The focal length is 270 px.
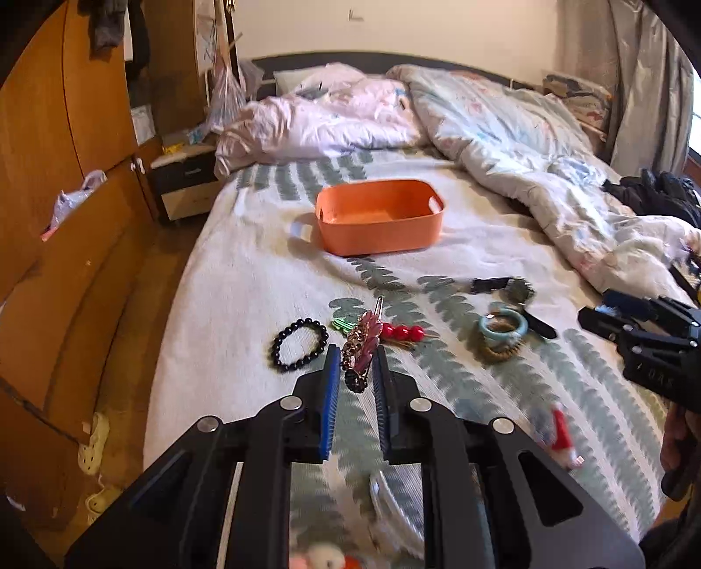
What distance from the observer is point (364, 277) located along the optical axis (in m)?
0.37

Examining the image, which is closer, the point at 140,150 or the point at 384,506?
the point at 384,506

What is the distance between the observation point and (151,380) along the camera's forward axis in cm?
66.6

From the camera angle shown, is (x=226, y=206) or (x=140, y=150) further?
(x=140, y=150)

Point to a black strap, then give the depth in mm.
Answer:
(501, 284), 343 mm

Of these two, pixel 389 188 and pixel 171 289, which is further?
pixel 171 289

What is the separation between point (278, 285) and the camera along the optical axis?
0.36 m

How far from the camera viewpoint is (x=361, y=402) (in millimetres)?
252

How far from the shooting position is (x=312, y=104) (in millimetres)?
749

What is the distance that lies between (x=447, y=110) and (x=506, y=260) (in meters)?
0.74

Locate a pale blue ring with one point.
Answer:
[504,326]

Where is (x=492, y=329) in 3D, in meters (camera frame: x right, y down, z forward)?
(0.168, 0.054, 0.291)

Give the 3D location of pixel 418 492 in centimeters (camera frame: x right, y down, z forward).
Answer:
(5.9, 18.4, 18.3)

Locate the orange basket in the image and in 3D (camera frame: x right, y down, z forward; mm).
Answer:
[380, 230], at (41, -78, 377)

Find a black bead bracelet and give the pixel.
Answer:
[299,344]

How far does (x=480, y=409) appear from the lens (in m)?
0.23

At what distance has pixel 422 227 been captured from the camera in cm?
38.1

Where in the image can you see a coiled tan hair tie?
(504, 351)

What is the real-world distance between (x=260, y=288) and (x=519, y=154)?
94.6 cm

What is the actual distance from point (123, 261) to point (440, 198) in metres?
1.10

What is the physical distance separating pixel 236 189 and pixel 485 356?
691 millimetres

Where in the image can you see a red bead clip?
[401,332]

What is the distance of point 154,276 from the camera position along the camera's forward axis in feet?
3.37
